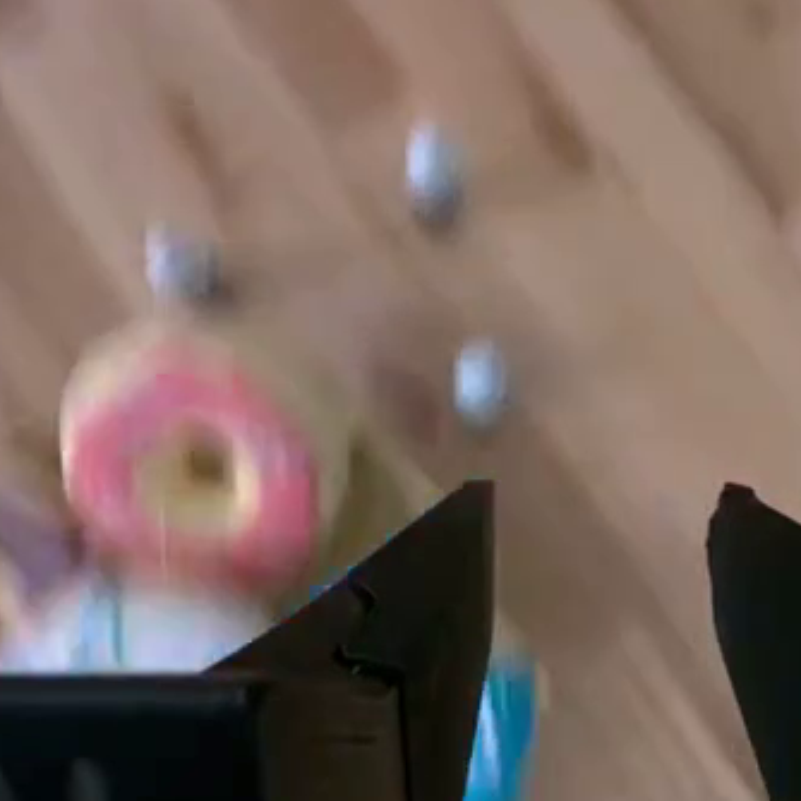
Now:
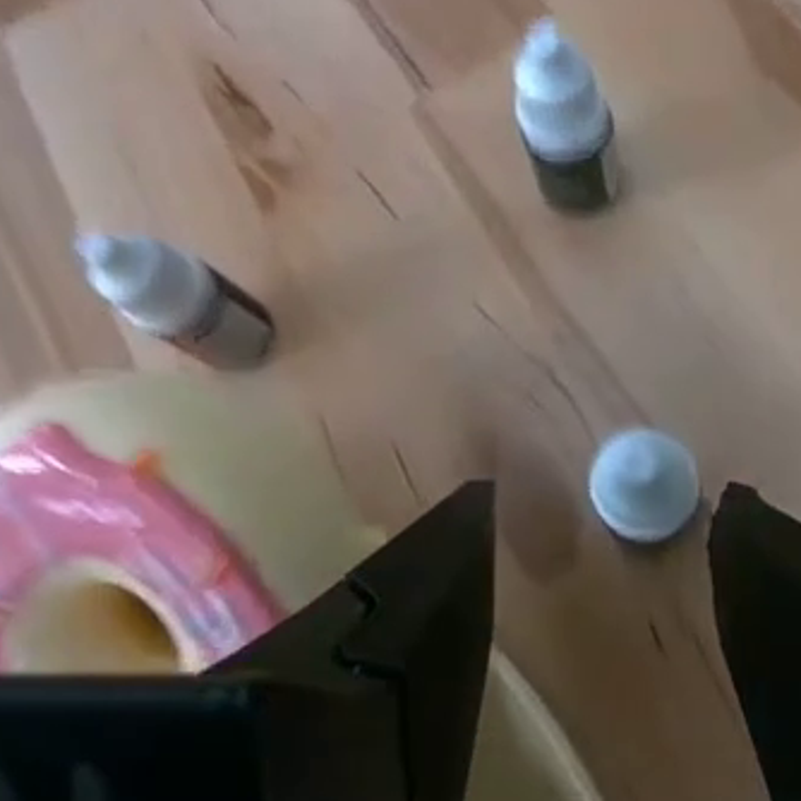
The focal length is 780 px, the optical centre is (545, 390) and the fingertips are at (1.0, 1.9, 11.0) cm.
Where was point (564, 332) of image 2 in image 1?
[429, 303]
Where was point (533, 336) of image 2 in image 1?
[410, 305]
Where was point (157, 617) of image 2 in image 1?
[227, 467]
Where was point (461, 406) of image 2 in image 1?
[367, 344]
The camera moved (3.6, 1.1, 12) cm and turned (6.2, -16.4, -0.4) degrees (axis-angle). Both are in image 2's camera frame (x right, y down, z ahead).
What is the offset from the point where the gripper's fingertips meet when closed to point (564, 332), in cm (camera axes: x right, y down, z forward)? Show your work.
In image 1: (429, 303)
Lens distortion: small
Corrected for the turn = (429, 303) rotated by (-6.2, 16.4, 0.4) degrees = (654, 388)
Disparity in x = 654 - 564 = 90 px
Pixels from centre = 654 - 545 = 109 px
Depth = (focal length × move right - pixels from centre × move ahead) / disparity = (780 × 3.6 - 109 × 12) / 90 = (2808 - 1308) / 90 = 1500 / 90 = 16.7 cm
Right of the camera = (x - centre x) × depth / focal length = (564 - 545) × 16.7 / 780 = 0.4 cm
Down from the camera = (y - centre y) × depth / focal length = (332 - 390) × 16.7 / 780 = -1.2 cm
Offset = (right, down, depth) - fingertips = (0.4, -1.2, 16.7) - (1.0, 1.9, 11.0) = (-0.6, -3.1, 5.7) cm
Between the fingers? no
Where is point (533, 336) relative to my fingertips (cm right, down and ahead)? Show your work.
In image 1: (410, 305)
Lens distortion: small
Corrected for the turn = (410, 305) rotated by (-6.2, 16.4, 0.4) degrees = (636, 391)
Disparity in x = 636 - 533 = 103 px
Pixels from centre = 636 - 545 = 91 px
Depth = (focal length × move right - pixels from centre × move ahead) / disparity = (780 × 3.6 - 91 × 12) / 103 = (2808 - 1092) / 103 = 1716 / 103 = 16.7 cm
Right of the camera = (x - centre x) × depth / focal length = (533 - 545) × 16.7 / 780 = -0.3 cm
Down from the camera = (y - centre y) × depth / focal length = (336 - 390) × 16.7 / 780 = -1.2 cm
Offset = (right, down, depth) - fingertips = (-0.3, -1.2, 16.7) - (1.0, 1.9, 11.0) = (-1.3, -3.1, 5.7) cm
Between the fingers? no
